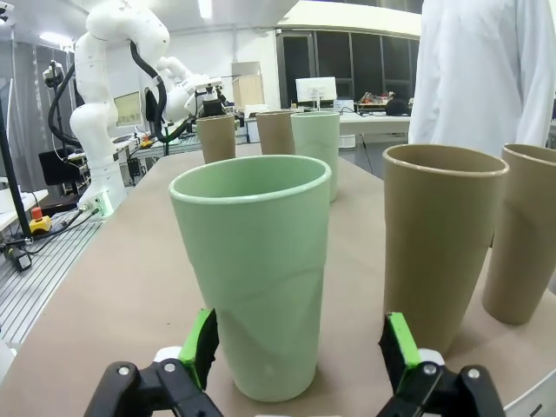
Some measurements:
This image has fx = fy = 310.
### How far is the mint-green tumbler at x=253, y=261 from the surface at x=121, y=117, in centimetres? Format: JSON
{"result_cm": 366.8}

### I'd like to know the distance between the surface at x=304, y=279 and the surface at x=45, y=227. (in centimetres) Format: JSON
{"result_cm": 107.9}

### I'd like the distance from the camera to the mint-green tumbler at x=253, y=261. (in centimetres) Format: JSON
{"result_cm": 14.2}

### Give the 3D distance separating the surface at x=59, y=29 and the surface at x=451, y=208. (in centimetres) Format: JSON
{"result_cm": 514.6}

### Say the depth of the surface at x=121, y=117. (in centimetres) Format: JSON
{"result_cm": 312.8}

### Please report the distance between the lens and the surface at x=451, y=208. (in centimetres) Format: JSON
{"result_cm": 15.5}

